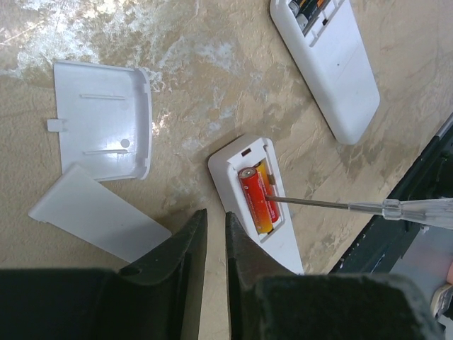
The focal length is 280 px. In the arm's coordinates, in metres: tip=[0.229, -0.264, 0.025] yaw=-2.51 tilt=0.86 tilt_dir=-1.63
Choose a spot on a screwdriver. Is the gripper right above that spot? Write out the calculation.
Screwdriver: at (434, 212)
Where the gripper would land: (199, 208)
Offset right in the image: about 0.058 m
Offset up in the image: about 0.015 m
Image right, in the arm's axes = (cos(yaw), sin(yaw)) = (cos(-2.51), sin(-2.51)) = (-0.807, -0.590)
Image up, in the arm's axes = (-sin(yaw), cos(yaw)) = (0.590, -0.807)
Move = offset right * image right + offset up * image up = 0.058 * (-0.807, -0.590) + 0.015 * (0.590, -0.807) = (-0.038, -0.046) m
Target = tip + move = (0.229, -0.264) + (-0.038, -0.046) = (0.191, -0.310) m
Length of the move = sqrt((-0.038)^2 + (-0.046)^2) = 0.060 m
Lined up (within 0.02 m)? 0.060 >= 0.02, so no
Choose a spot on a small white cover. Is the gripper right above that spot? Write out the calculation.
Small white cover: at (102, 124)
Where the gripper would land: (199, 208)
Offset right in the image: about -0.050 m
Offset up in the image: about 0.050 m
Image right, in the arm's axes = (cos(yaw), sin(yaw)) = (cos(-2.51), sin(-2.51)) = (-0.807, -0.590)
Image up, in the arm's axes = (-sin(yaw), cos(yaw)) = (0.590, -0.807)
Move = offset right * image right + offset up * image up = -0.050 * (-0.807, -0.590) + 0.050 * (0.590, -0.807) = (0.070, -0.011) m
Target = tip + move = (0.229, -0.264) + (0.070, -0.011) = (0.299, -0.275) m
Length of the move = sqrt(0.070^2 + (-0.011)^2) = 0.071 m
Lined up (within 0.02 m)? 0.071 >= 0.02, so no
